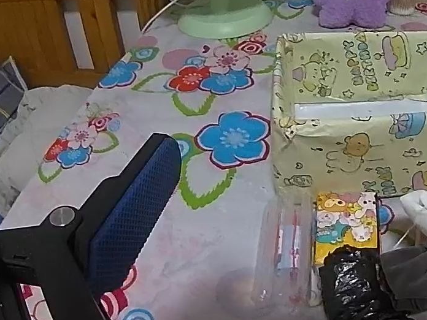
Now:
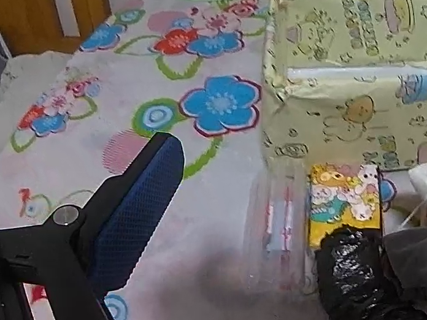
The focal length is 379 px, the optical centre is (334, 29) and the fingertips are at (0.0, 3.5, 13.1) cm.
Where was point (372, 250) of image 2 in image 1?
[370, 267]
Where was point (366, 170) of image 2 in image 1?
[365, 197]
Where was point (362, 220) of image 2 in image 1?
[361, 241]
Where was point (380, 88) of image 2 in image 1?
[375, 126]
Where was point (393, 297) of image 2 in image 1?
[388, 307]
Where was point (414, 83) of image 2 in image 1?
[405, 121]
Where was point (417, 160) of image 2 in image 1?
[412, 187]
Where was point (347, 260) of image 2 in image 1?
[347, 275]
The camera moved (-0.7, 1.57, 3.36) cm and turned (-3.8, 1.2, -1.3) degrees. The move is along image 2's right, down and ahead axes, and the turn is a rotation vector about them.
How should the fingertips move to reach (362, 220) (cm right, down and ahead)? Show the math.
Same point in image 1: (361, 241)
Lens distortion: large, but it has little effect on this depth
Without the rotation = (361, 241) rotated by (3.8, -1.2, 1.3) degrees = (348, 209)
Disparity in x = 348 - 362 = -14 px
Pixels from centre = 348 - 334 = 14 px
Depth = (focal length · move right - pixels from centre · move ahead) / disparity = (379 · (-0.7) - 14 · 3.36) / (-14) = (-265.3 - 47.04) / (-14) = -312.34 / (-14) = 22.3 cm
Right of the camera ≈ 1.8 cm
Down from the camera ≈ 12.5 cm
From the fingertips = (right, down, depth) - fingertips = (1.8, 12.5, 22.3) - (0.0, 3.5, 13.1) = (1.8, 9.0, 9.2) cm
Would closing now pinch that exact spot? no
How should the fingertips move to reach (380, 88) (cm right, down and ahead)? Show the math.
Same point in image 1: (375, 126)
Lens distortion: small
Without the rotation = (375, 126) rotated by (3.8, -1.2, 1.3) degrees = (365, 100)
Disparity in x = 365 - 380 = -15 px
Pixels from centre = 365 - 334 = 31 px
Depth = (focal length · move right - pixels from centre · move ahead) / disparity = (379 · (-0.7) - 31 · 3.36) / (-15) = (-265.3 - 104.16) / (-15) = -369.46 / (-15) = 24.6 cm
Right of the camera = (x - centre x) · depth / focal length = (380 - 334) · 24.6 / 379 = 3.0 cm
Down from the camera = (y - centre y) · depth / focal length = (88 - 29) · 24.6 / 379 = 3.8 cm
From the fingertips = (right, down, depth) - fingertips = (3.0, 3.8, 24.6) - (0.0, 3.5, 13.1) = (3.0, 0.3, 11.5) cm
Would closing now pinch that exact spot? no
